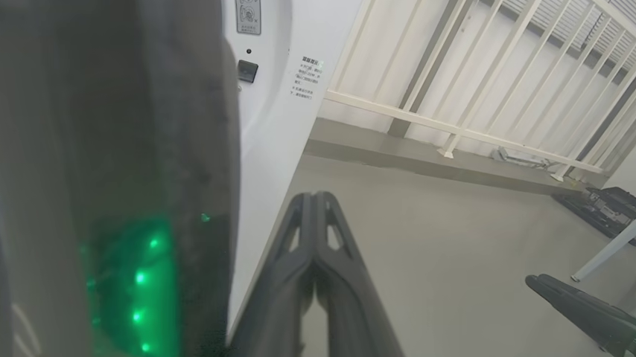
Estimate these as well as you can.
Say how far the surface at 482,91 is from the surface at 458,135. Answer in cm. Format: JSON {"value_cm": 20}
I'd like to know how much farther the surface at 458,135 is than the surface at 452,297 from where the camera is. Answer in cm. Format: JSON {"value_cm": 49}
Need depth of the surface at 569,132 from the camera. Answer in cm. Format: JSON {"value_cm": 158}
Tell me how far it is between the surface at 569,132 and the surface at 452,297. Answer in cm. Format: JSON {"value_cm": 111}
Give me the range from the camera to the surface at 477,242. Answer in cm. Format: JSON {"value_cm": 120}
How far off is the surface at 436,170 from whoever took this picture (cm)? Format: JSON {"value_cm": 147}
